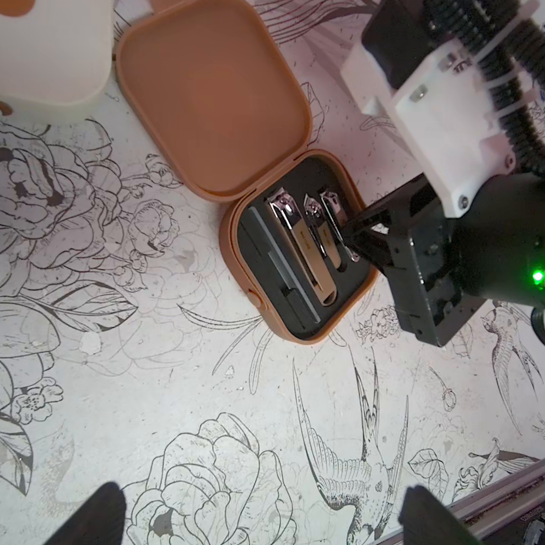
(1) How much left-right adjustment before the fingers are lined up with the brown case at pixel (209, 85)? Roughly is fine.
Solution: left by 4 cm
